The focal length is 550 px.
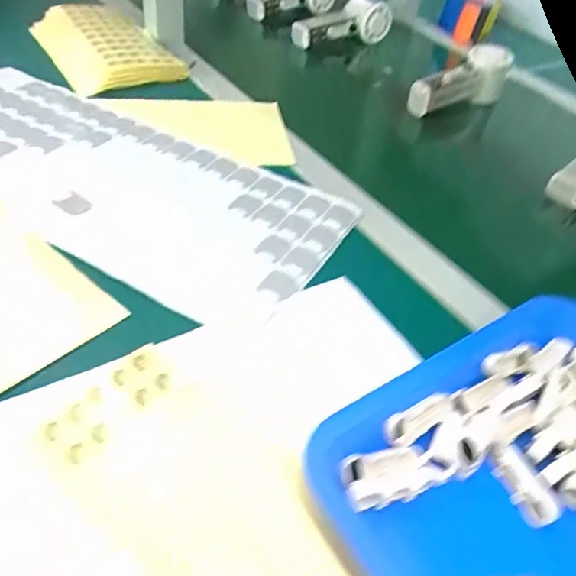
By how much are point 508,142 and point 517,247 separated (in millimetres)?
248

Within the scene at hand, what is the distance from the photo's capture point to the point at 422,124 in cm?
70.7

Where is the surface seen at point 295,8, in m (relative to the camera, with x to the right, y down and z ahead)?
(0.012, -0.478, 0.938)

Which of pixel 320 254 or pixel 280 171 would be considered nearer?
pixel 320 254

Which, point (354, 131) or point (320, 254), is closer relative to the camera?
point (320, 254)

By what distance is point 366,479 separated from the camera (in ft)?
1.041

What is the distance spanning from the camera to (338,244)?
1.593 feet

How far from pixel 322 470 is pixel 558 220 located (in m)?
0.424

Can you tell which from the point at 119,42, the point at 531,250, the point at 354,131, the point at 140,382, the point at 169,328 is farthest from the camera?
the point at 531,250

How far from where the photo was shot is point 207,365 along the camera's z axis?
14.71 inches

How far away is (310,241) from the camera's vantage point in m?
0.483

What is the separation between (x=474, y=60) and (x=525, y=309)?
0.458 m

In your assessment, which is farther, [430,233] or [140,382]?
[430,233]

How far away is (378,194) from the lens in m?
1.197

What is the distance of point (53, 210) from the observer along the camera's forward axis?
0.486 meters

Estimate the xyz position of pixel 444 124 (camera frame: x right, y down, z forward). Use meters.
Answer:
(0.209, -0.218, 0.728)

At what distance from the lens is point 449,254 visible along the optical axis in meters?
1.280

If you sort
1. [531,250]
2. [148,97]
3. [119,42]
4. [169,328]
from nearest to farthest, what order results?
[169,328] → [148,97] → [119,42] → [531,250]

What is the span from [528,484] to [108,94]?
0.582m

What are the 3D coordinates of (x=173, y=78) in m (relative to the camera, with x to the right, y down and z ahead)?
(-0.146, -0.266, 0.695)

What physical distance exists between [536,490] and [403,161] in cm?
90.9

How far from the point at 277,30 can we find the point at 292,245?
24.62 inches

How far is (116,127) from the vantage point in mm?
589
